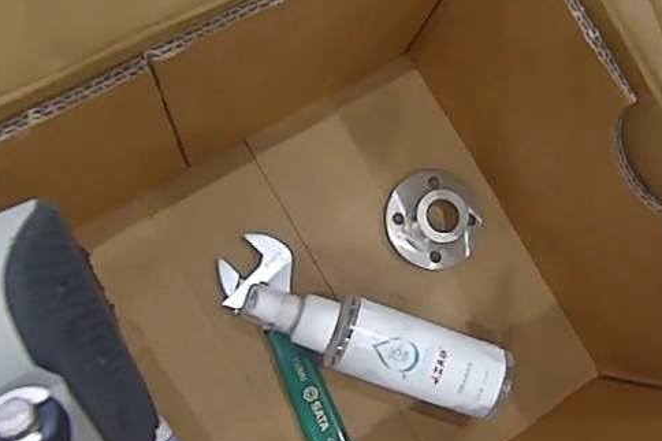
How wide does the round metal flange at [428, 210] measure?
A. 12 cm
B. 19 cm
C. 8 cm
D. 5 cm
D

